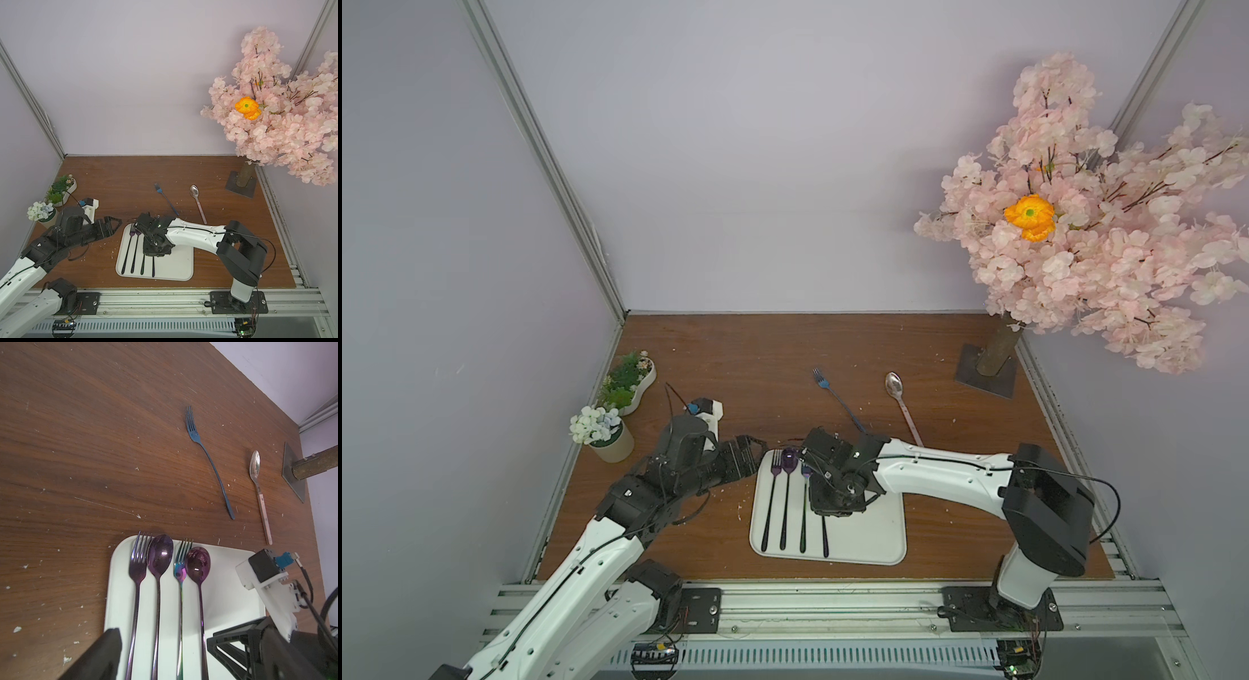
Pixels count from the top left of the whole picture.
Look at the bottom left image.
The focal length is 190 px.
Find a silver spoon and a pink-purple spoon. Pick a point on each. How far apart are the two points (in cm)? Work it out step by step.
Silver spoon: at (260, 489), depth ~ 52.0 cm
Pink-purple spoon: at (197, 562), depth ~ 30.6 cm
Gap across the image ~ 22.9 cm
Depth gap = 52.0 - 30.6 = 21.4 cm
Distance = sqrt(gap across the image**2 + depth gap**2) = sqrt(22.9**2 + 21.4**2) = 31.3 cm
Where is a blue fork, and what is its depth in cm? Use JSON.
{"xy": [192, 431], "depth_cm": 40.1}
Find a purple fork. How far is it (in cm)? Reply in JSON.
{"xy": [137, 573], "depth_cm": 25.7}
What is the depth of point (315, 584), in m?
0.63
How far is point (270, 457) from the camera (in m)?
0.62
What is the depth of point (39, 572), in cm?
20.1
